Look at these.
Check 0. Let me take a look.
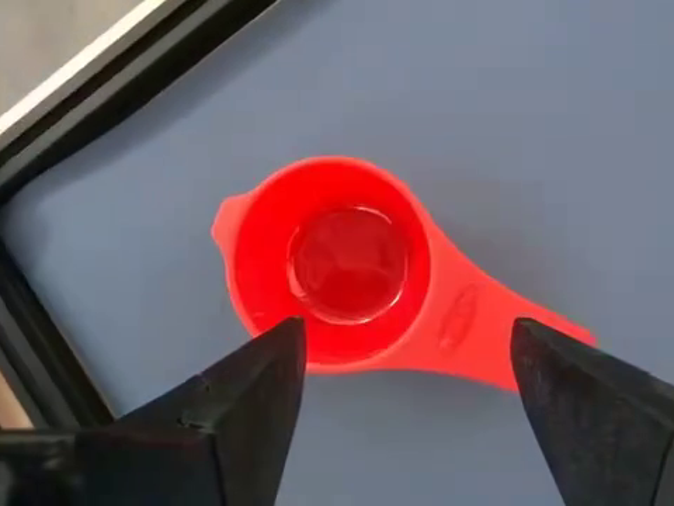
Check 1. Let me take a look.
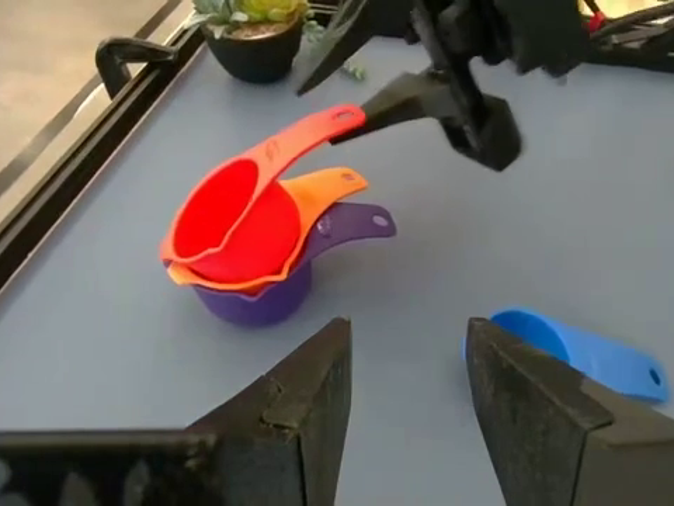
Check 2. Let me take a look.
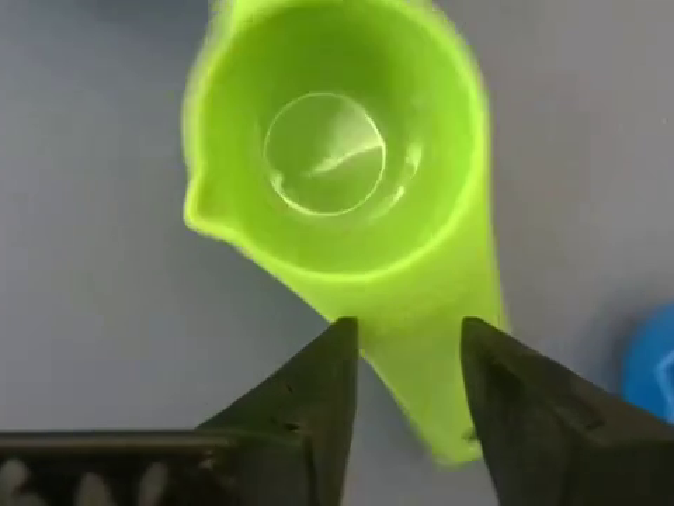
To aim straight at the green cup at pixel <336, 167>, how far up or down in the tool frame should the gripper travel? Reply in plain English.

The gripper-frame vertical offset from the gripper line to the green cup at pixel <336, 167> comes out to 0.04 m up.

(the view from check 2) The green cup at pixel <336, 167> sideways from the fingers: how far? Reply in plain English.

Taken left-right from the claw, the green cup at pixel <336, 167> is located 0.02 m left.

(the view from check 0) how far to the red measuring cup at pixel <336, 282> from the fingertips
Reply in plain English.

Straight-line range from the fingertips to the red measuring cup at pixel <336, 282>: 0.08 m.

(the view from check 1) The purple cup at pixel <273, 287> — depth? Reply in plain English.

The estimated depth of the purple cup at pixel <273, 287> from the camera is 0.29 m.

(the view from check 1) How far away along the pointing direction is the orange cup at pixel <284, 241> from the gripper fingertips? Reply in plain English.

Moving straight along its axis, the tool tip reaches the level of the orange cup at pixel <284, 241> after 0.17 m.

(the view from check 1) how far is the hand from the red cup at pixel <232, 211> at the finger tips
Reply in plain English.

From the fingertips, the distance to the red cup at pixel <232, 211> comes to 0.21 m.

